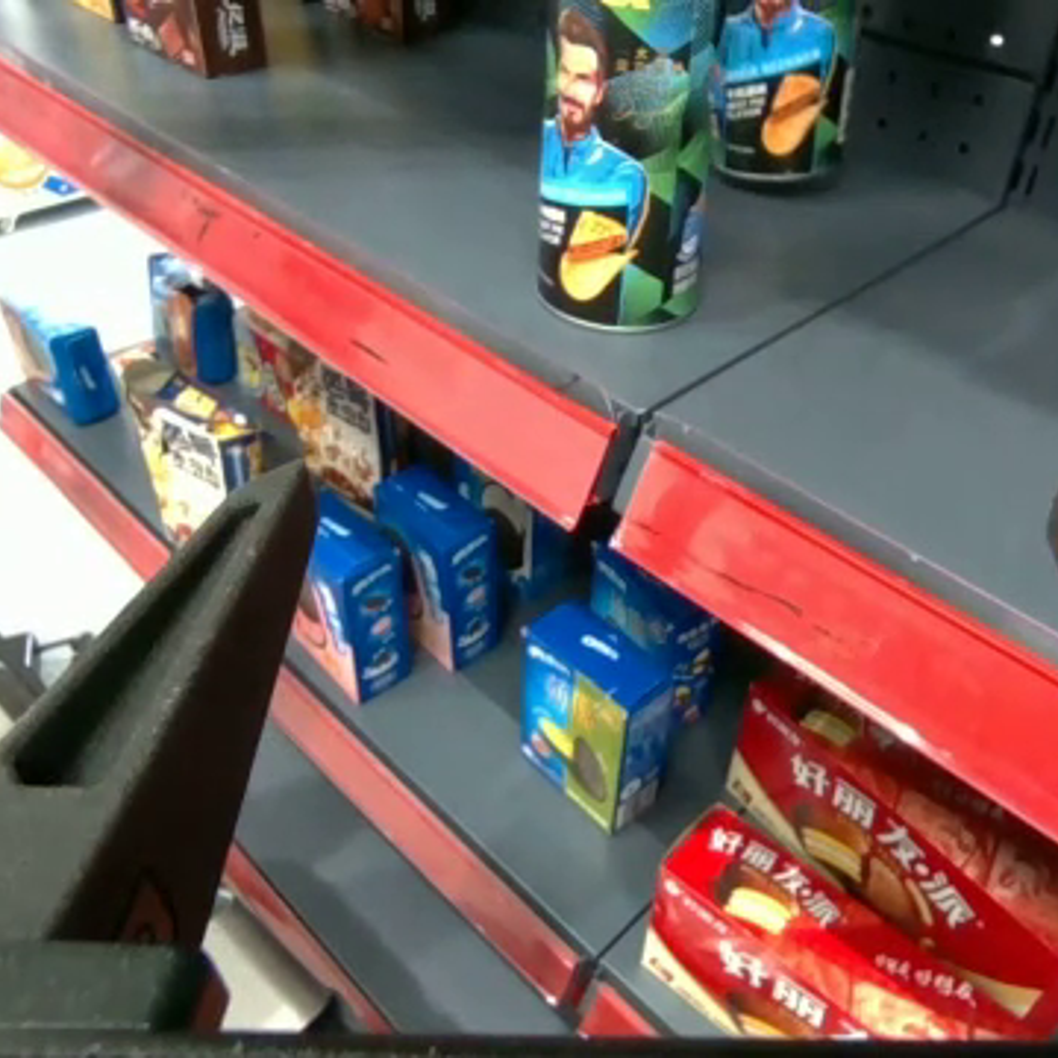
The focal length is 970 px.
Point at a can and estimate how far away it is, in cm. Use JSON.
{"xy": [630, 45], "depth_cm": 30.8}
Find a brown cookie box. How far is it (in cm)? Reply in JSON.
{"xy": [983, 891], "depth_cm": 53.2}
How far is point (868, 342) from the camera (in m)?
0.386
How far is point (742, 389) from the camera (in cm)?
35.2
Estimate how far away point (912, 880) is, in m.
0.571
